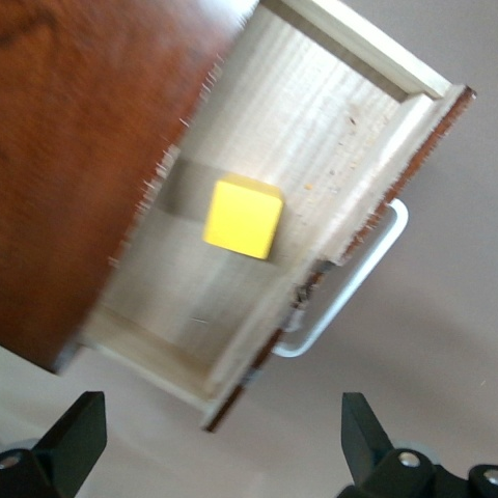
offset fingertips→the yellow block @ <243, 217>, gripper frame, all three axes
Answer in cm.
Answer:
Right by 0.6 centimeters, up by 7.7 centimeters and forward by 14.2 centimeters.
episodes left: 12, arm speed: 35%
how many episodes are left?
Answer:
There are 12 episodes left.
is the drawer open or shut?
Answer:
open
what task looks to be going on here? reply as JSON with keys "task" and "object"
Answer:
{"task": "putting a block in a drawer or taking it out", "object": "yellow block"}
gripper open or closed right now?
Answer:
open, fingers wide apart
